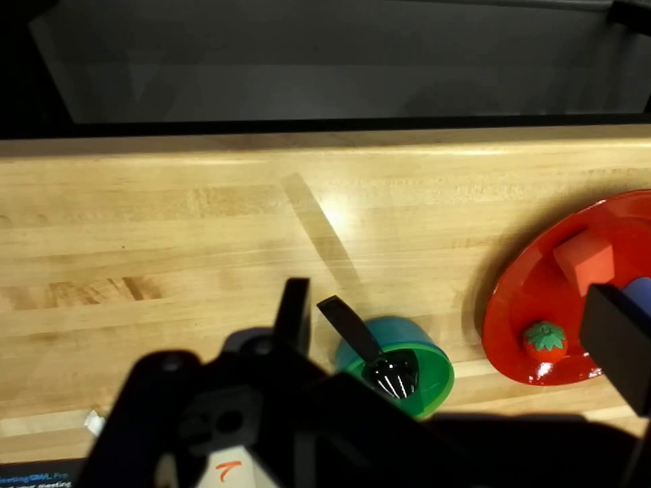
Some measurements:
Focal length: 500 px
[INFO] nearer to lens (the spot at x=369, y=301 / the spot at x=583, y=357): spot at x=369, y=301
[INFO] spatial distance the spot at x=359, y=124 to the spot at x=227, y=219 (millimetres): 138
[INFO] distance from camera to the spot at x=125, y=72 (millimetres): 1343
